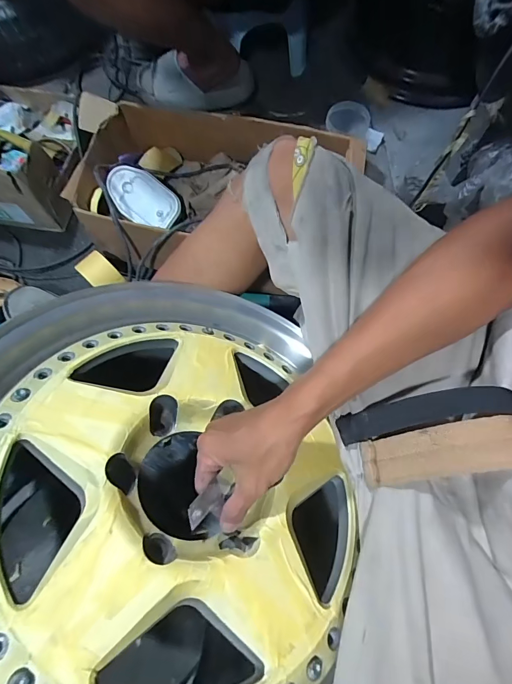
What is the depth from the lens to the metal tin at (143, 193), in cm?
71.3
